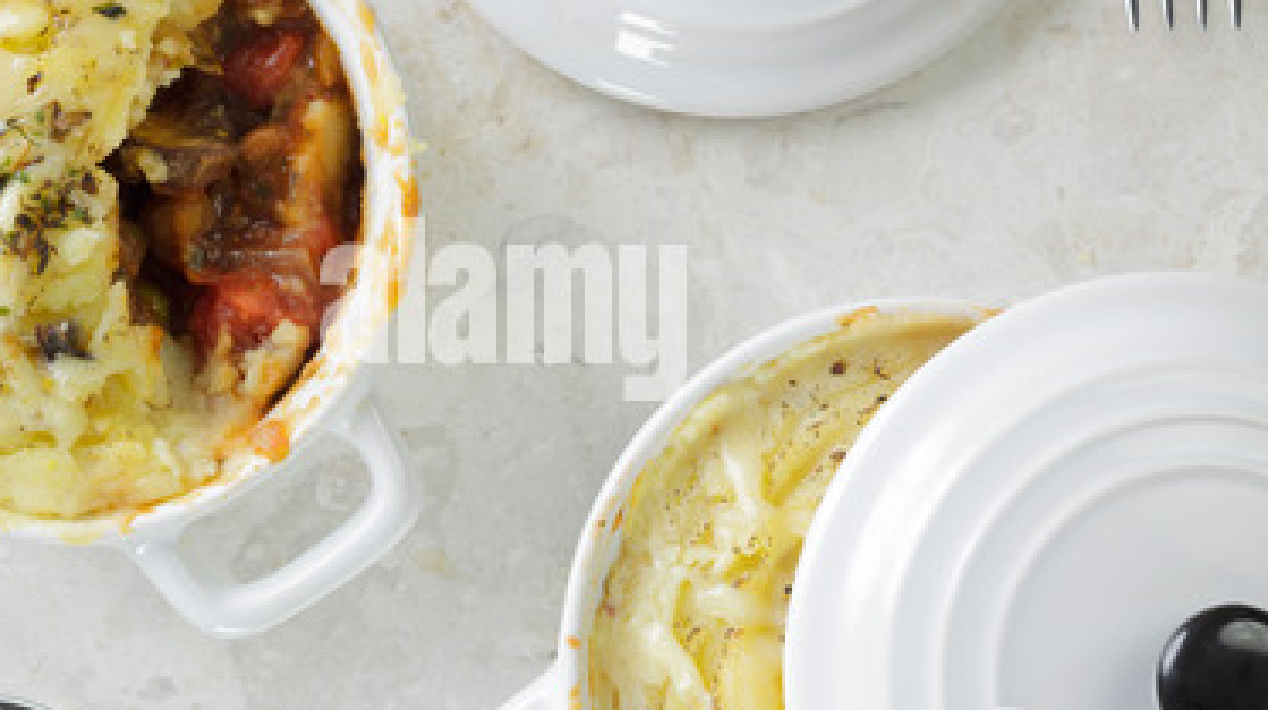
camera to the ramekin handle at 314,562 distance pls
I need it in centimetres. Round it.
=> 42
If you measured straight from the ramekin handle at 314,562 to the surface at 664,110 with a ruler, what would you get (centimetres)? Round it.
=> 10
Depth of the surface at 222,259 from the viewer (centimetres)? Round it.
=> 43
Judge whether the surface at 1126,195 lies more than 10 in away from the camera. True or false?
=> True
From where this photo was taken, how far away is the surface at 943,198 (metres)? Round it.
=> 0.47
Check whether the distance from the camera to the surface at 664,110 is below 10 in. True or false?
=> False
